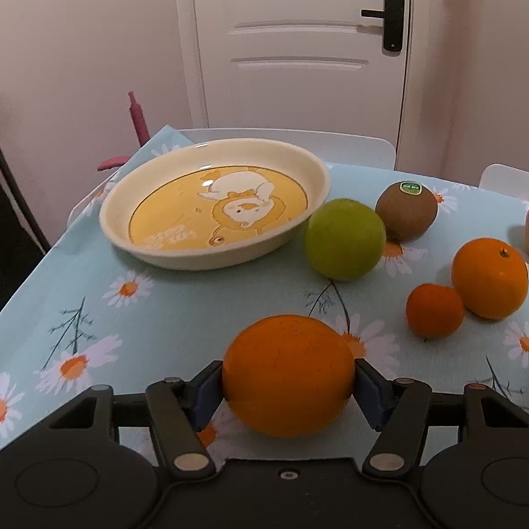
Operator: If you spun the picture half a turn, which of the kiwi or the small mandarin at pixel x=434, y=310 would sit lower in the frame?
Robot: The kiwi
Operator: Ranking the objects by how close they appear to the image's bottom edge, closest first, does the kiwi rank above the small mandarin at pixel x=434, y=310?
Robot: No
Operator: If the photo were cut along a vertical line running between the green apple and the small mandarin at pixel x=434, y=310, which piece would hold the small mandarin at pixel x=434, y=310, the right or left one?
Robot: Right
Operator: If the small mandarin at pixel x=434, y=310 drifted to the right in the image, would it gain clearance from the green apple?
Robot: Yes
